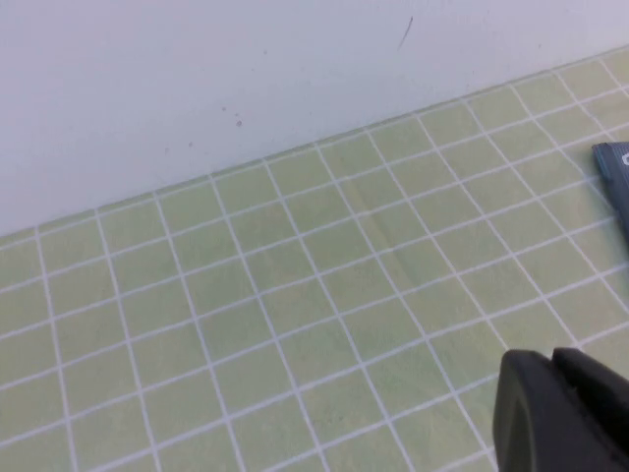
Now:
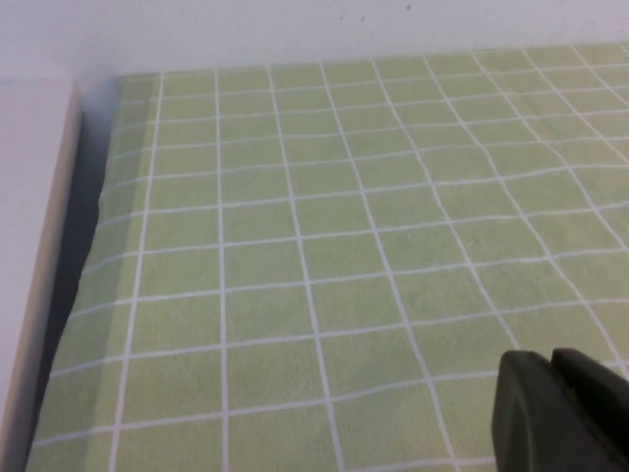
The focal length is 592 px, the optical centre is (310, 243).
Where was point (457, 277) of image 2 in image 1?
out of view
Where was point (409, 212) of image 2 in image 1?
[278, 438]
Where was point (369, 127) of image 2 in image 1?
[222, 300]
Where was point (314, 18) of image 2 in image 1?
[135, 161]
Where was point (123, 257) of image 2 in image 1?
out of view
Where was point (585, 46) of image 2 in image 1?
[429, 114]
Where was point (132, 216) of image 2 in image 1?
out of view
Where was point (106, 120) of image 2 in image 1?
out of view
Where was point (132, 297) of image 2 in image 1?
out of view
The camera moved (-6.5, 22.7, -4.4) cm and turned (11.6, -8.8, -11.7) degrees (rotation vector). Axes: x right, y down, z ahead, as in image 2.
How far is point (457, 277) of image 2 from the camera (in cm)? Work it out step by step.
In image 1: out of view, so can't triangulate
Estimated depth ~ 35.9 cm
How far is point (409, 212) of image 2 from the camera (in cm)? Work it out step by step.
In image 1: (278, 438)
Lens distortion: small
Corrected for the turn = (278, 438) rotated by (-11.6, 8.8, 11.7) degrees = (314, 579)
Parallax in y = 579 - 212 = 367 px
Pixels from centre = 579 - 243 = 336 px
Depth = (focal length * move down - pixels from centre * move ahead) / parallax = (592 * 22.7 - 336 * (-4.4)) / 367 = (13438.4 - (-1478.4)) / 367 = 14916.8 / 367 = 40.6 cm
